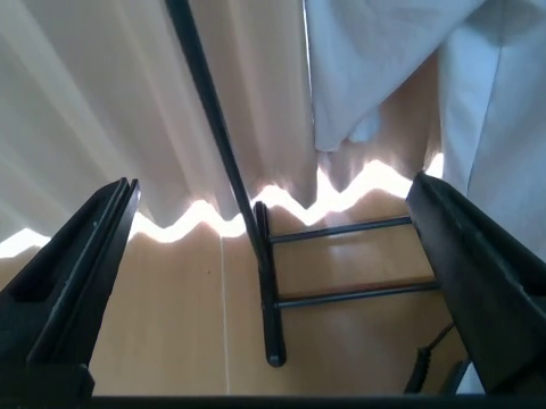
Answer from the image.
Along the viewing axis, pixel (213, 384) lies beyond pixel (337, 44) by 227 mm.
Looking through the camera, pixel (400, 164) is about 873 mm away.
Along the camera's viewing axis, pixel (193, 131) is 708 mm out.
